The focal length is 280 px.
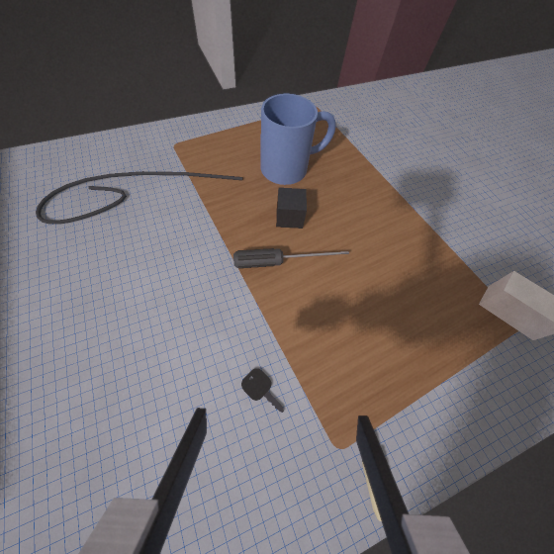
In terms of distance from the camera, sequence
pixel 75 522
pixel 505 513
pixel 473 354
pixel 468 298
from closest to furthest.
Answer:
pixel 75 522 < pixel 473 354 < pixel 468 298 < pixel 505 513

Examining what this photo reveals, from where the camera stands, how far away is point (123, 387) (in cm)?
26.4

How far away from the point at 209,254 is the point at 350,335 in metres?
0.185

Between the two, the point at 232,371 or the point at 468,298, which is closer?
the point at 232,371

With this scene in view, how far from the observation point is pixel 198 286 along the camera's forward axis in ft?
1.039

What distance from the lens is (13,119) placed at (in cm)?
148.5

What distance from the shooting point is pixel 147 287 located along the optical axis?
0.312m

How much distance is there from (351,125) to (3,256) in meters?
0.512

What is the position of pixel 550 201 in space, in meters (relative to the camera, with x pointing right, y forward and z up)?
(0.399, 0.413, 0.110)

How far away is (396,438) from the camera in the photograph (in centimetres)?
25.7

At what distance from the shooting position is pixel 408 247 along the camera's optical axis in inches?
14.05

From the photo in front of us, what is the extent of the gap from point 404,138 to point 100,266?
0.482 meters

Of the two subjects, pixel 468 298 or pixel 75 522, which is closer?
pixel 75 522

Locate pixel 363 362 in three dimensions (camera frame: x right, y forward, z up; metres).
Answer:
(0.088, 0.286, -0.087)

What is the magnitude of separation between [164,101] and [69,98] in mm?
521

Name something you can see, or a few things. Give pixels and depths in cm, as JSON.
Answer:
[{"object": "screwdriver", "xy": [268, 257], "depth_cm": 31.5}, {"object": "mug", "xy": [290, 141], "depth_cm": 33.6}, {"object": "key", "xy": [259, 387], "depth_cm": 26.8}, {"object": "block", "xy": [521, 305], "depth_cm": 28.9}, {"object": "cube", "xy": [291, 208], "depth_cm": 33.1}]

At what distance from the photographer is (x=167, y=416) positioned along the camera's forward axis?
0.836 ft

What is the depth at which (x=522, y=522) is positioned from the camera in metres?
0.812
